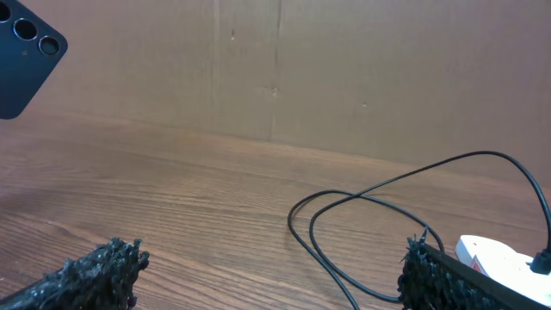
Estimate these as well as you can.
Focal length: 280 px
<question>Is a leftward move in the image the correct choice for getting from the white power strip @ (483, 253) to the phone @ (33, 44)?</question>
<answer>yes</answer>
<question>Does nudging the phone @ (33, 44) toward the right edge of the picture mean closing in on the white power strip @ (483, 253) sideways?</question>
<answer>yes</answer>
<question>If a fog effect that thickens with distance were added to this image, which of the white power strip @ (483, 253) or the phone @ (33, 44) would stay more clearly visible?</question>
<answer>the phone</answer>
